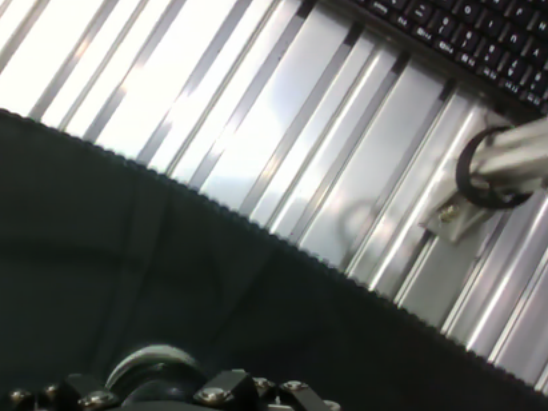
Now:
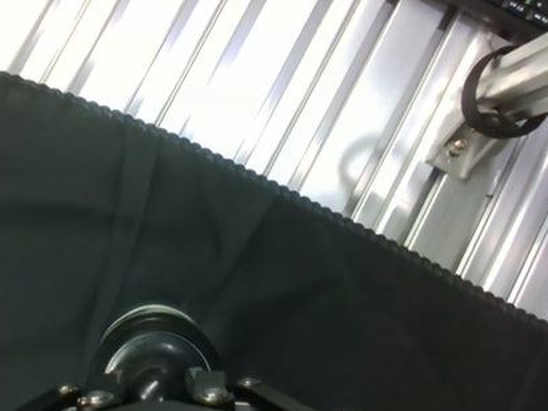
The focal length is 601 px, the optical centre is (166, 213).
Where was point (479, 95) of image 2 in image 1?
[472, 169]
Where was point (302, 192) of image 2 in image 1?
[300, 247]
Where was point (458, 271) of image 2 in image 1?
[444, 327]
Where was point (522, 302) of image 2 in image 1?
[502, 360]
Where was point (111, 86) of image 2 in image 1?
[128, 134]
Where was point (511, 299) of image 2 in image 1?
[492, 357]
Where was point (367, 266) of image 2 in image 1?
[359, 319]
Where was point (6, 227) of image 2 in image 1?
[20, 263]
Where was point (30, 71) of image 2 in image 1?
[50, 115]
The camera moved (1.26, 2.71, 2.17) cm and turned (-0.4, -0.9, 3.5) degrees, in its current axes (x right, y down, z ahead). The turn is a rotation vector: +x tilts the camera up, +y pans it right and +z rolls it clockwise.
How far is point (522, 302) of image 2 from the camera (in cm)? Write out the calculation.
In image 1: (502, 360)
Lens distortion: small
With the camera's turn undone = (502, 360) rotated by (0.4, 0.9, -3.5) degrees = (522, 336)
Disparity in y = 336 - 302 = 34 px
Pixels from centre = 336 - 213 = 123 px
Depth = (focal length * move down - pixels from centre * move ahead) / disparity = (601 * 2.71 - 123 * 2.17) / 34 = (1628.71 - 266.91) / 34 = 1361.8 / 34 = 40.1 cm
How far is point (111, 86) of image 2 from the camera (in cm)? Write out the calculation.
In image 1: (128, 134)
Lens distortion: small
With the camera's turn undone = (128, 134) rotated by (0.4, 0.9, -3.5) degrees = (133, 132)
Disparity in y = 132 - 86 = 46 px
Pixels from centre = 132 - 213 = -81 px
Depth = (focal length * move down - pixels from centre * move ahead) / disparity = (601 * 2.71 - (-81) * 2.17) / 46 = (1628.71 - (-175.77)) / 46 = 1804.48 / 46 = 39.2 cm
